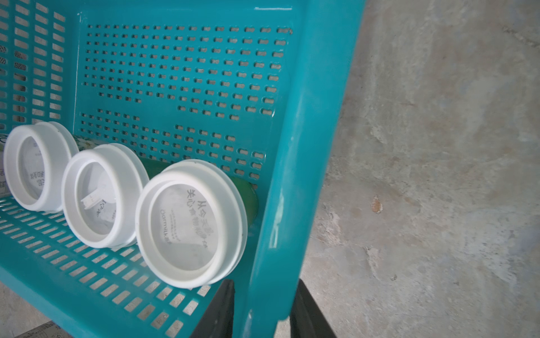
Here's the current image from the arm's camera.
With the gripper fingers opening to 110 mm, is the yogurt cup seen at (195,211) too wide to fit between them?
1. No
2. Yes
1.
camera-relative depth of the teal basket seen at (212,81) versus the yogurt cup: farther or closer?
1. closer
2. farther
2.
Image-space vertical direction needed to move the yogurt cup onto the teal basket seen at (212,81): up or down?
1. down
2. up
2.
